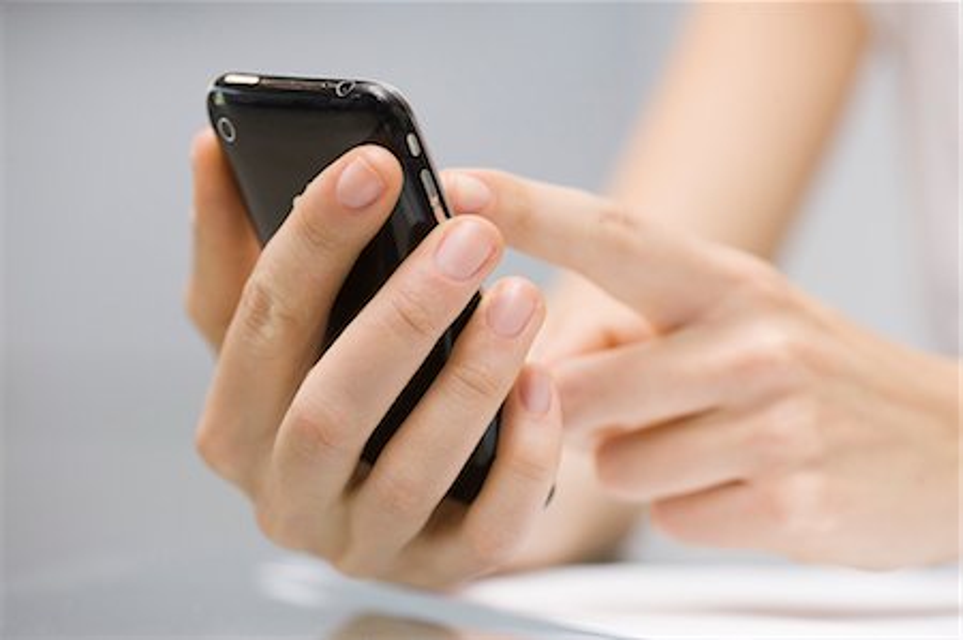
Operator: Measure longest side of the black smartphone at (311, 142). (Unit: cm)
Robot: 11.0
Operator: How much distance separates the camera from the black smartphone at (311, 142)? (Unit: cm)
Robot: 48.5
